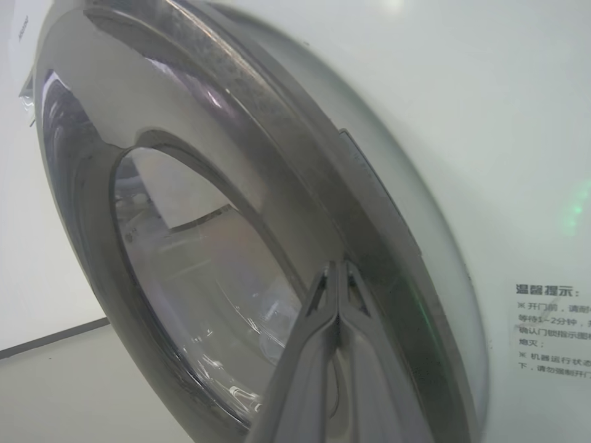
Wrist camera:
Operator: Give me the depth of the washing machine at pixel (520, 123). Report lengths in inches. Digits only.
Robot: 4.0
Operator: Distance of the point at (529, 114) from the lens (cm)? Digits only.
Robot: 9.9
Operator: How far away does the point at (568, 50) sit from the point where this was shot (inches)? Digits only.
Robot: 3.6
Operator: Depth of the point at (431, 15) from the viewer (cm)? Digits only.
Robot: 11.1
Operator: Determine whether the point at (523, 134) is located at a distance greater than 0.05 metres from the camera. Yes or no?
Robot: yes
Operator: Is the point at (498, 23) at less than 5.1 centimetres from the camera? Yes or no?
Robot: no
